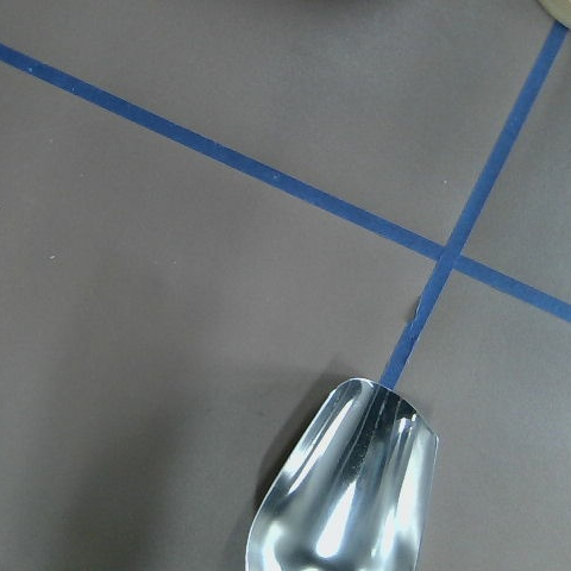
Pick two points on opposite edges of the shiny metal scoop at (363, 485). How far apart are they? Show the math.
True size ≈ 8.9 cm
Opposite edges: (281, 470), (427, 497)
Size in the image = √((427 - 281)² + (497 - 470)²) = 148 px
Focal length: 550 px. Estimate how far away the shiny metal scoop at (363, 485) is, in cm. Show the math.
Distance = focal length × true size / size in the image = 550 × 8.9 / 148 = 33.1 cm
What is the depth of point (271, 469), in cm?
34.6
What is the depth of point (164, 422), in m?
0.348
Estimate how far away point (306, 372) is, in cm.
34.4
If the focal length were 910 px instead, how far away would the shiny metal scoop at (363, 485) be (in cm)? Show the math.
Distance = focal length × true size / size in the image = 910 × 8.9 / 148 = 54.7 cm
